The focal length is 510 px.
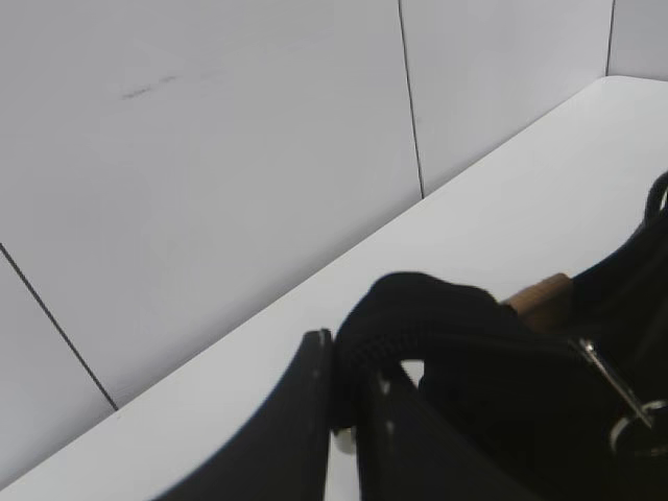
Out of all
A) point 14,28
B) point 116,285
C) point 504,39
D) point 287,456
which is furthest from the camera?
point 504,39

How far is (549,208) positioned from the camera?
559 mm

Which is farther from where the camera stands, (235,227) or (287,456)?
(235,227)

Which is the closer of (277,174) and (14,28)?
(14,28)

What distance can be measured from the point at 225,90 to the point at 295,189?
0.408ft

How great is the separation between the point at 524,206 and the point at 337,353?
515 millimetres

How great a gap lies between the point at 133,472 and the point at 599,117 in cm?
69.5

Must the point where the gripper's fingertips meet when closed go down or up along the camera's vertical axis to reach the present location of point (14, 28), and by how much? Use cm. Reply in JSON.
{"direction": "up", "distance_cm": 16.1}

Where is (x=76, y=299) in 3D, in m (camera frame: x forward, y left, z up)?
(0.410, 0.204, -0.052)

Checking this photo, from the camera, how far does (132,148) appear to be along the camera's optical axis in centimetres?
39.9

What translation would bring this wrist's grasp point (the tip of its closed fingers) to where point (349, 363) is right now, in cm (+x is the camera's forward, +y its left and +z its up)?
(-1.8, -0.1, 0.6)

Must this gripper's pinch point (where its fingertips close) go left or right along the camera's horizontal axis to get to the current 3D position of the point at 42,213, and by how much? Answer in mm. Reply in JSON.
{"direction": "left", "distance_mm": 213}

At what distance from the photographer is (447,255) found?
0.53m

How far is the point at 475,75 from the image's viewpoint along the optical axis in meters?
0.63

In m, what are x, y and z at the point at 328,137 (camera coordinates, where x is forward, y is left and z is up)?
(0.521, 0.006, 0.098)

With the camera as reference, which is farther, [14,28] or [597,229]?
[597,229]

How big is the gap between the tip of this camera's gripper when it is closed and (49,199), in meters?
0.33

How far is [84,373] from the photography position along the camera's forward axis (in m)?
0.43

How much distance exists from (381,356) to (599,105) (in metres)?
0.77

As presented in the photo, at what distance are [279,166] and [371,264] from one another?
0.461ft

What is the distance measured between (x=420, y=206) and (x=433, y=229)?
5.6cm

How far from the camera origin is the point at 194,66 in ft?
1.34

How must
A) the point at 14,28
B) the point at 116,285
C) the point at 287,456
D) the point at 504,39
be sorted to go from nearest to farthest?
the point at 287,456, the point at 14,28, the point at 116,285, the point at 504,39

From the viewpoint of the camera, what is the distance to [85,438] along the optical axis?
41.7cm

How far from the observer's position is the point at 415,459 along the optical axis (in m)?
0.07

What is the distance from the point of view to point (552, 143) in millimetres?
678

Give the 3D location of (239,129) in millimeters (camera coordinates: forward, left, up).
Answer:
(452, 83, 91)
